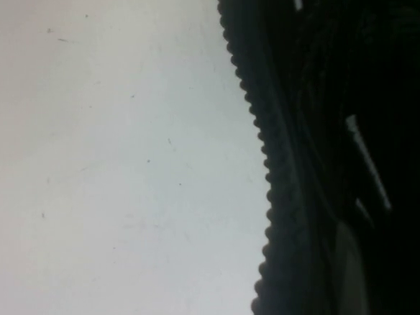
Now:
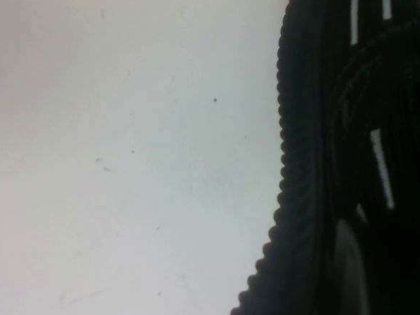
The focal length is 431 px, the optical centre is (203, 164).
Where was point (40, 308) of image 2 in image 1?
[40, 187]
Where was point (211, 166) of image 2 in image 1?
[189, 17]
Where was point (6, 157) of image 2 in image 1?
out of view
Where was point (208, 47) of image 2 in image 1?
out of view
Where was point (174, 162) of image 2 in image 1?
[148, 18]
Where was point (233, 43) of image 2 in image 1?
out of view
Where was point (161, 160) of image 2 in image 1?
[133, 17]
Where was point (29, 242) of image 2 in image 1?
[10, 124]
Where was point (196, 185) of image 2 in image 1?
[176, 40]
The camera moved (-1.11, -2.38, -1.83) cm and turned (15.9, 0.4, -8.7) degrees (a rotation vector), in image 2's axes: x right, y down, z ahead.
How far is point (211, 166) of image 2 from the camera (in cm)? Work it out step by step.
Same point in image 1: (189, 17)
Lens distortion: small
With the camera's turn undone = (189, 17) rotated by (-15.9, -0.4, 8.7) degrees = (199, 141)
Parallax in y = 141 − 166 = -25 px
Pixels from centre = 141 − 164 = -23 px
Depth = (focal length × move down − pixels from centre × move ahead) ÷ parallax = (431 × (-2.38) − (-23) × (-1.83)) ÷ (-25) = (-1025.78 − 42.09) ÷ (-25) = -1067.87 ÷ (-25) = 42.7 cm
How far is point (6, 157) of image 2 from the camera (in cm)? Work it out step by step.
Same point in image 1: out of view, so can't triangulate
Depth ≈ 36.7 cm
